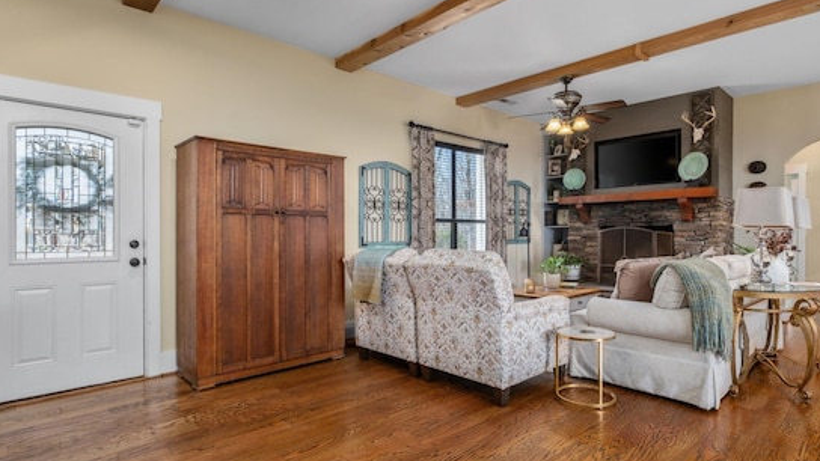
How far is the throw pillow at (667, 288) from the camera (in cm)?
316.4
